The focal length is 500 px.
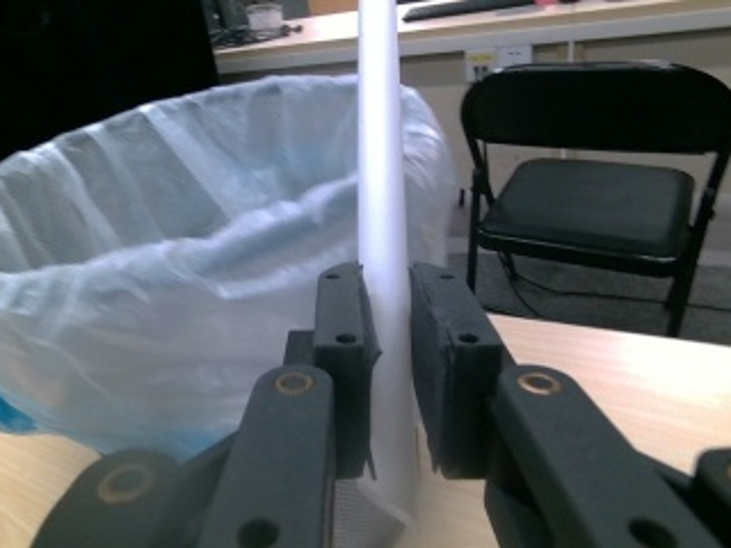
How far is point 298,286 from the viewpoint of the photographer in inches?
5.84

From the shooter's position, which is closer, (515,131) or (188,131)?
(188,131)

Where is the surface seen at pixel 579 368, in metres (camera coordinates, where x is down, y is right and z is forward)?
(0.082, 0.184, 0.438)

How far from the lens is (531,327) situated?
0.488 meters

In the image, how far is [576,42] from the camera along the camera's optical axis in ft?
4.261

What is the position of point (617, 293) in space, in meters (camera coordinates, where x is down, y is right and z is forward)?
(0.058, 0.749, 1.509)

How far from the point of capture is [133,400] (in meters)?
0.162

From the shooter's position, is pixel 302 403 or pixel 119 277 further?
pixel 119 277

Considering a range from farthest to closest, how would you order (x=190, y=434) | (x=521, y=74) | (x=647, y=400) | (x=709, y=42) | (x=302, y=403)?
(x=709, y=42), (x=521, y=74), (x=647, y=400), (x=190, y=434), (x=302, y=403)

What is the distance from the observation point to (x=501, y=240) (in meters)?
1.103

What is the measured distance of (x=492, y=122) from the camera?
0.972m

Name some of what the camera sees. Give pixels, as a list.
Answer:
- short stub (389, 485)

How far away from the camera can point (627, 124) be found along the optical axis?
2.778 ft

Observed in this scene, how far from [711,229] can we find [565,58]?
689 millimetres

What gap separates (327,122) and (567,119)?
710 millimetres

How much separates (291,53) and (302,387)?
1702mm

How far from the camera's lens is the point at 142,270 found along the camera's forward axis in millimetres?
139

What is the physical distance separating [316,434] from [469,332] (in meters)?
0.031
